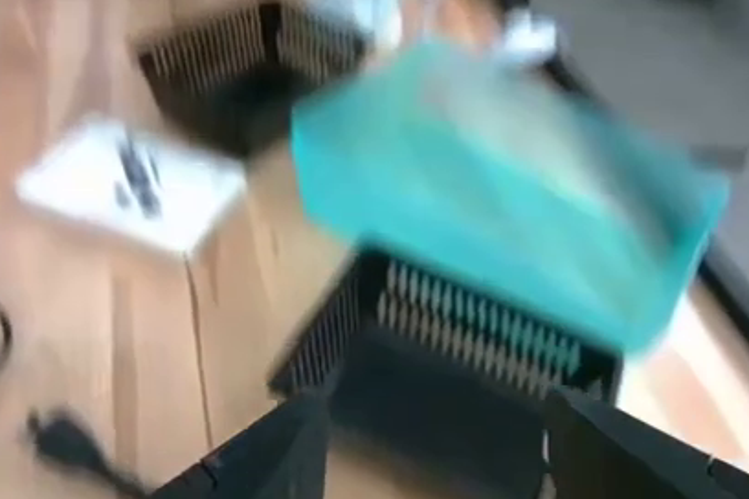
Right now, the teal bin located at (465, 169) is 40 centimetres from the gripper tips.
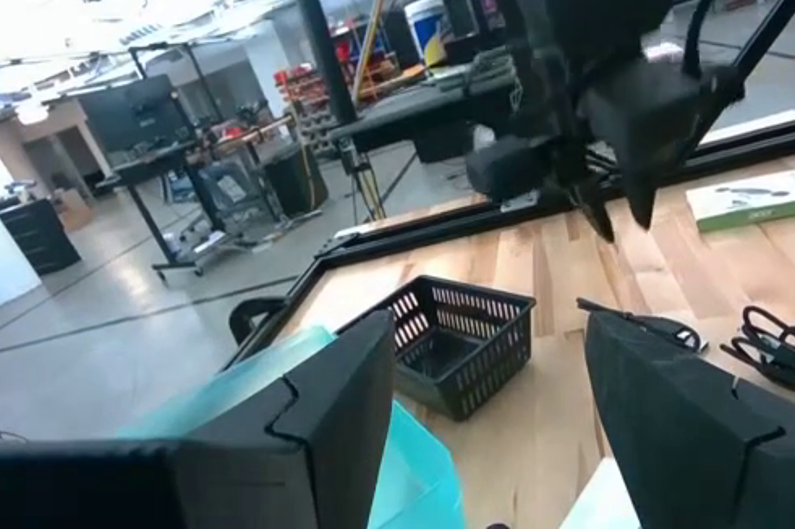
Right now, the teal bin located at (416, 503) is 22 centimetres from the gripper tips.
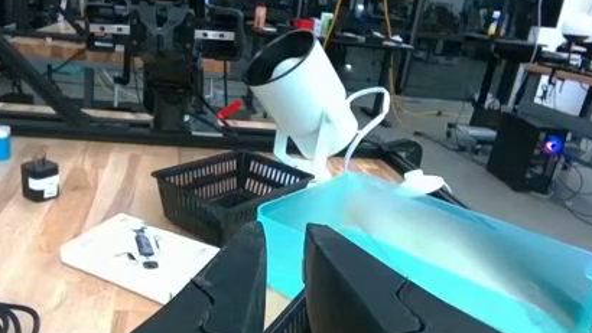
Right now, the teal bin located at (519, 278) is 43 centimetres from the gripper tips.
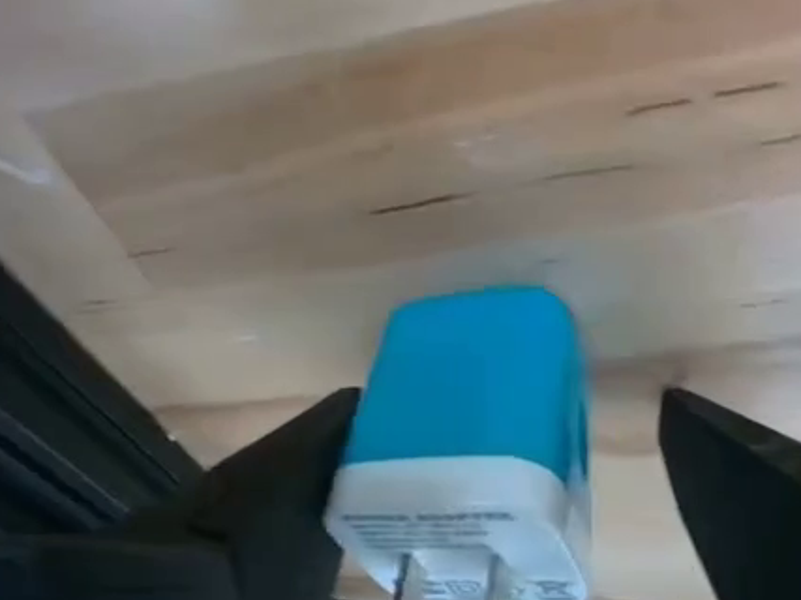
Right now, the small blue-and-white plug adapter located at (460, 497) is 4 centimetres from the gripper tips.
